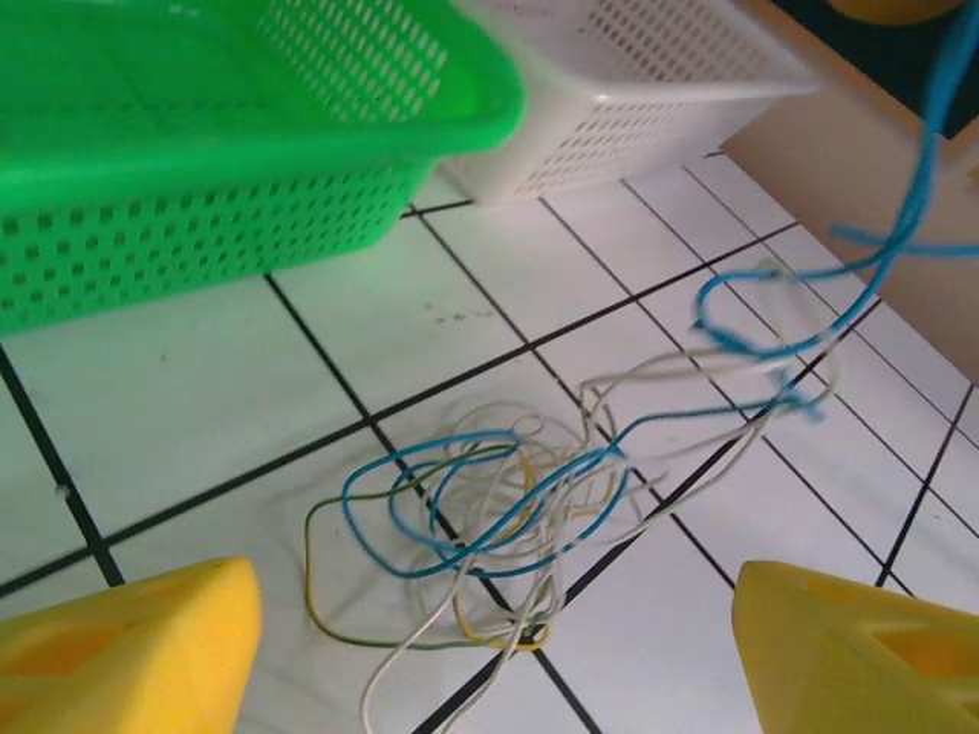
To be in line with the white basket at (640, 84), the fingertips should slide 0.07 meters right.
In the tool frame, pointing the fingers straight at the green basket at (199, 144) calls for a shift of 0.07 meters left and 0.06 meters up.
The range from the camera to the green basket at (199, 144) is 0.15 meters.
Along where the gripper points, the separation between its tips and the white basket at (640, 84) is 0.25 meters.
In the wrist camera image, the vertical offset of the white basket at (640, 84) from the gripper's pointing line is 0.07 meters up.
